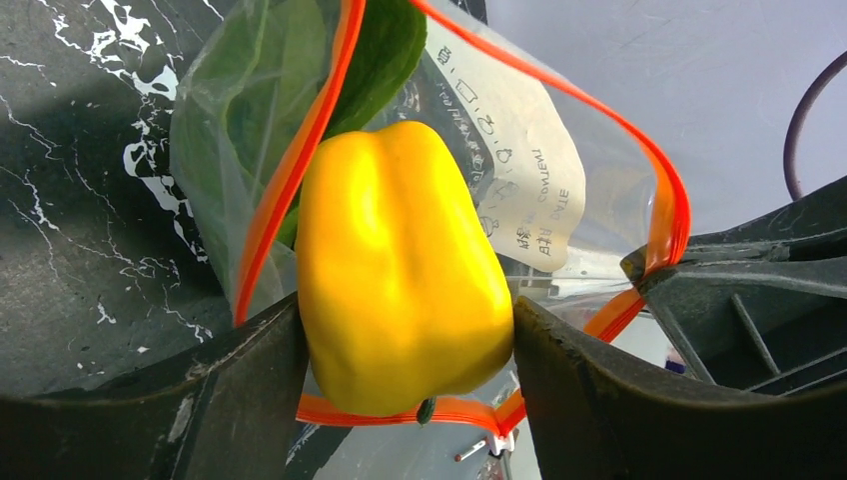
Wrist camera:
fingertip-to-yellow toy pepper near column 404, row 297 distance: 3.4 centimeters
